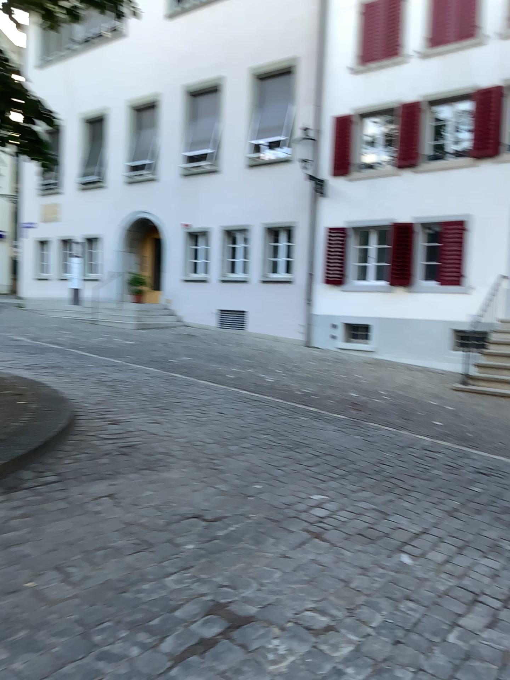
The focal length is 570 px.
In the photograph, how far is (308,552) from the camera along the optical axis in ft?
10.1

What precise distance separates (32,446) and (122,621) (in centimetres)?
218

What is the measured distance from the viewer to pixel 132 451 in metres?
4.48

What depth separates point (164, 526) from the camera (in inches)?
126

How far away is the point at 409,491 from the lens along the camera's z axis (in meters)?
4.43

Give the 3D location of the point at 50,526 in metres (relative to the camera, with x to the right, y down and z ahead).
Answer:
(-1.08, 1.03, 3.02)

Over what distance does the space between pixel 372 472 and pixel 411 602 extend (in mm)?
2193

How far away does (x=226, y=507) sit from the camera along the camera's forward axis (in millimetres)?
3607

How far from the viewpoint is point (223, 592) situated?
2562mm

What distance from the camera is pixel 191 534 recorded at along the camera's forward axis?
124 inches

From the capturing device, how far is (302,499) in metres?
3.95

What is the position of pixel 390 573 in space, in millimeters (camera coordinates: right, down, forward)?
(705, 1246, 2932)

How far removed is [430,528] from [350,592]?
1196 mm

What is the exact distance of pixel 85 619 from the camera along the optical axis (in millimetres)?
2230

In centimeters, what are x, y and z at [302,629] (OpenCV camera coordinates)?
(20, 122, 233)
